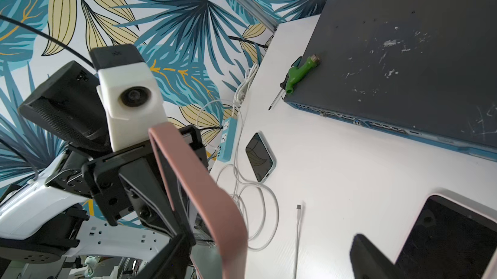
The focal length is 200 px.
For alignment with the screwdriver, the direction of travel is right.
In the gripper's forward direction, the gap from the tips to the screwdriver measures 0.44 m.
